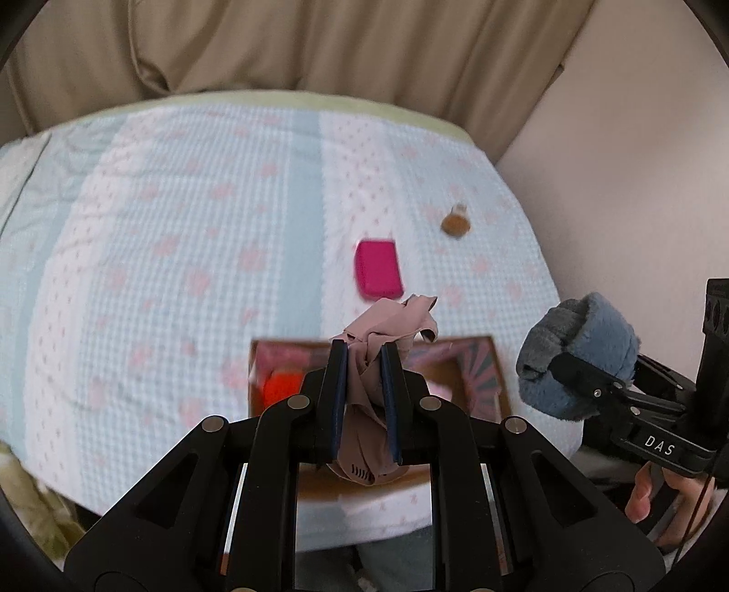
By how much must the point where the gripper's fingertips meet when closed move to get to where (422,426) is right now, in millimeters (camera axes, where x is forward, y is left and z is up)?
(-62, -16, -5)

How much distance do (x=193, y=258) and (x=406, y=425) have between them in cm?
46.8

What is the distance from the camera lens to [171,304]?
14.57 inches

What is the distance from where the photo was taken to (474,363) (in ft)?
1.266

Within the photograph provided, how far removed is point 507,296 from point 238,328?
539 mm

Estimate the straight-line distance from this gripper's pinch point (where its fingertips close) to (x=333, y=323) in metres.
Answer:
0.316

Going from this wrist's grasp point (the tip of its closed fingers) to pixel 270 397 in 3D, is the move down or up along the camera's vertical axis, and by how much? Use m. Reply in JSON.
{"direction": "down", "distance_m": 0.103}

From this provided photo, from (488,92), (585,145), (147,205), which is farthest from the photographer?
(488,92)

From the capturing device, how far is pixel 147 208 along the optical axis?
16.70 inches

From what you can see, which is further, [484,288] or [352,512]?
[484,288]

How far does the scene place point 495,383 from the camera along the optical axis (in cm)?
34.2

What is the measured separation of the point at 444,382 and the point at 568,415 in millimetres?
279

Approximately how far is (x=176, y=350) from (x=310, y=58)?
82.2 centimetres

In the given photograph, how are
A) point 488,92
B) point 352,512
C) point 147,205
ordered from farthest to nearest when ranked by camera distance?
1. point 488,92
2. point 147,205
3. point 352,512

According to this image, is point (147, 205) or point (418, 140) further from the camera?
point (418, 140)

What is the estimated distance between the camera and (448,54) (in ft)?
2.108

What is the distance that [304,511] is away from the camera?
28.2 centimetres

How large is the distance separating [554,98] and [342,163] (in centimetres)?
81.9

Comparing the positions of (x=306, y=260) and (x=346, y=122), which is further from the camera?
(x=346, y=122)

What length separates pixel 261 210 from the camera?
497mm

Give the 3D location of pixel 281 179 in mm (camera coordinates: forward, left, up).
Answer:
(542, 174, 217)

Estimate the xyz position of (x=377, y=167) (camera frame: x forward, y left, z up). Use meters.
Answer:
(0.635, -0.031, 0.277)

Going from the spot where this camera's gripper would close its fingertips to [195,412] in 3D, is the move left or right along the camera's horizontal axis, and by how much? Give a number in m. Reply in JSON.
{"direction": "left", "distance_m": 0.238}

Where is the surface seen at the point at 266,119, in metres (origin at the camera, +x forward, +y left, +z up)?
(0.627, 0.261, 0.439)

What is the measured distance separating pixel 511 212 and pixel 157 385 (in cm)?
90.7

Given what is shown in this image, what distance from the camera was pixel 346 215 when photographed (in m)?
0.546

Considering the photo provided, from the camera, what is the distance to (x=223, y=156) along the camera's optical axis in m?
0.532
